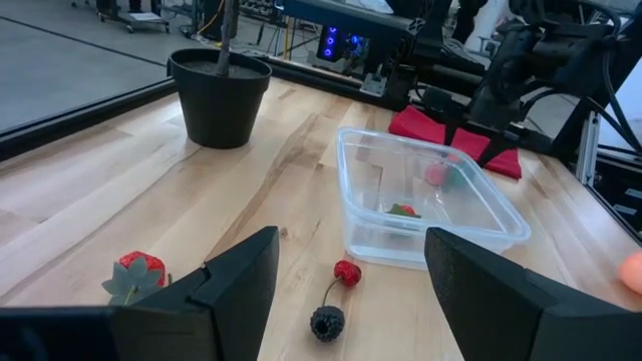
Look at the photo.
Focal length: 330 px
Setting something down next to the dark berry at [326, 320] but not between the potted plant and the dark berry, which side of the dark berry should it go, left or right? right
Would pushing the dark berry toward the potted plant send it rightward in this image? no
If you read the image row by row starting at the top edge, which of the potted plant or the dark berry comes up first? the potted plant
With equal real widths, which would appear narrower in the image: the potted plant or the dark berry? the potted plant
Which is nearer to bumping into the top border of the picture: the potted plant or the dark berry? the potted plant
